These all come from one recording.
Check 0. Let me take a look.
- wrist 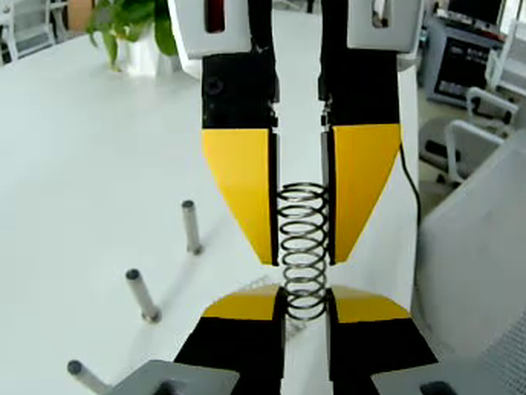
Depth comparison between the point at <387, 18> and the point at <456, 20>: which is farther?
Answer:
The point at <456, 20>.
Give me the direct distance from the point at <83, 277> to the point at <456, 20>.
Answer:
133.4 inches.
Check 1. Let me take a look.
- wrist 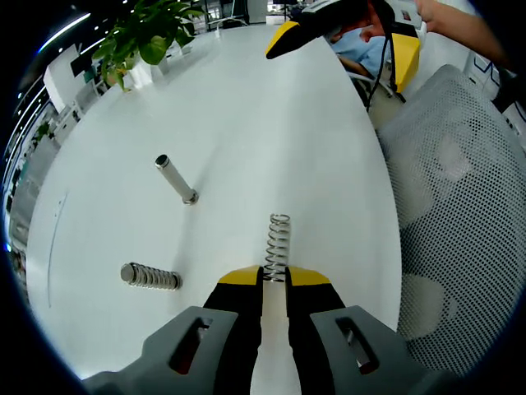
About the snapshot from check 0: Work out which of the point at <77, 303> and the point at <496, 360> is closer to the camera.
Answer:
The point at <496, 360>.
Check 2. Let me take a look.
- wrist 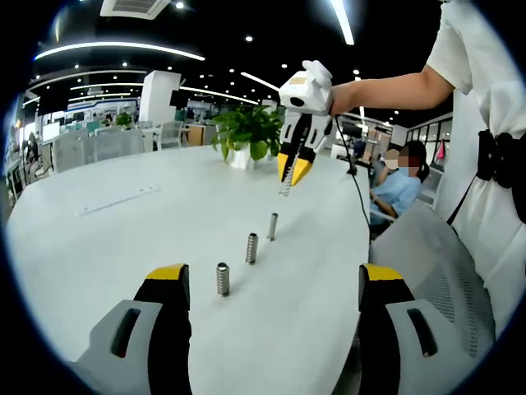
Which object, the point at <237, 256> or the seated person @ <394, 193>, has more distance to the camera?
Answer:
The seated person @ <394, 193>.
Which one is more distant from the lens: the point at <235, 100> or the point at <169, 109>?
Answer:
The point at <235, 100>.
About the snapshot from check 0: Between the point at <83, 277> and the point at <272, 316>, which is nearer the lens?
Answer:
The point at <272, 316>.
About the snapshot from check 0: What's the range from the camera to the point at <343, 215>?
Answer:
3.9 inches.
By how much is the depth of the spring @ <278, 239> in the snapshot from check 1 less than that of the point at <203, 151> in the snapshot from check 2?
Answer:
36.4 inches.
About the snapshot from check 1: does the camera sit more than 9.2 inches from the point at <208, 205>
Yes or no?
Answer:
No.
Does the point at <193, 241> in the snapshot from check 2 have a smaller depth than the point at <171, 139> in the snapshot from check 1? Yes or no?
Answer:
No.
